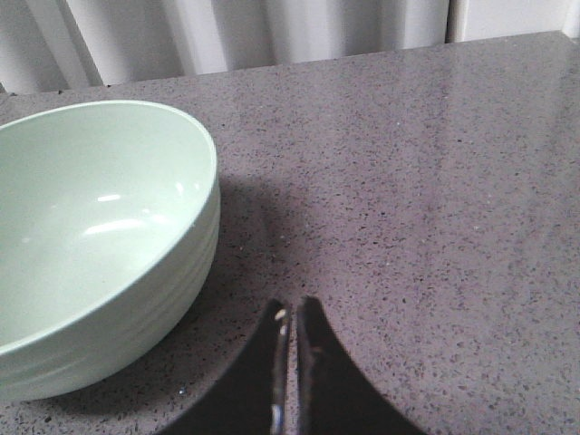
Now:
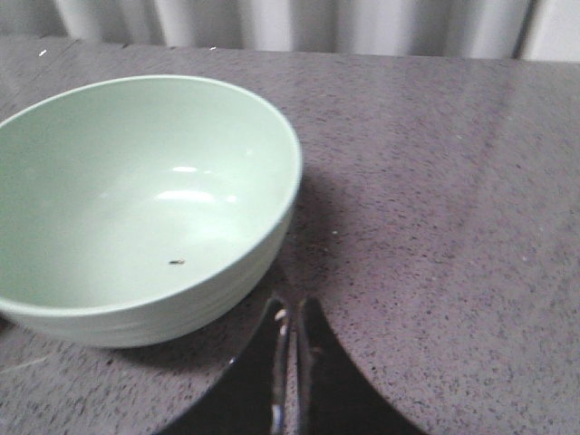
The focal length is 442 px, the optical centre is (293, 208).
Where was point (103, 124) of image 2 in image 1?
[20, 165]
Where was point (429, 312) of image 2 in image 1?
[385, 298]
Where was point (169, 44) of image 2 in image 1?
[105, 83]
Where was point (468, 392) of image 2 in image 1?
[435, 374]
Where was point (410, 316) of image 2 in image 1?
[367, 306]
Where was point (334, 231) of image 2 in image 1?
[282, 235]
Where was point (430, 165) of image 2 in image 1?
[373, 154]
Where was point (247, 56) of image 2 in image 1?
[184, 82]
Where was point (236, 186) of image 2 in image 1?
[171, 205]
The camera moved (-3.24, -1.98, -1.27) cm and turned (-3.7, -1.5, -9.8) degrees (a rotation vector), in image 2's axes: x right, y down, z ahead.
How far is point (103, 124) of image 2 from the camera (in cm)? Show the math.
Same point in image 1: (20, 165)
Lens distortion: small
Corrected for the turn = (20, 165) rotated by (3.7, 1.5, 9.8) degrees = (46, 92)
Parallax in x = 46 − 103 = -57 px
Pixels from centre = 46 − 293 = -247 px
Depth = (focal length × move right − pixels from centre × move ahead) ÷ parallax = (442 × (-3.24) − (-247) × (-1.27)) ÷ (-57) = (-1432.08 − 313.69) ÷ (-57) = -1745.77 ÷ (-57) = 30.6 cm
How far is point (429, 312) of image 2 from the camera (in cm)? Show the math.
Same point in image 1: (385, 298)
Lens distortion: small
Corrected for the turn = (385, 298) rotated by (3.7, 1.5, 9.8) degrees = (382, 284)
Parallax in x = 382 − 429 = -47 px
Pixels from centre = 382 − 293 = 89 px
Depth = (focal length × move right − pixels from centre × move ahead) ÷ parallax = (442 × (-3.24) − 89 × (-1.27)) ÷ (-47) = (-1432.08 − (-113.03)) ÷ (-47) = -1319.05 ÷ (-47) = 28.1 cm
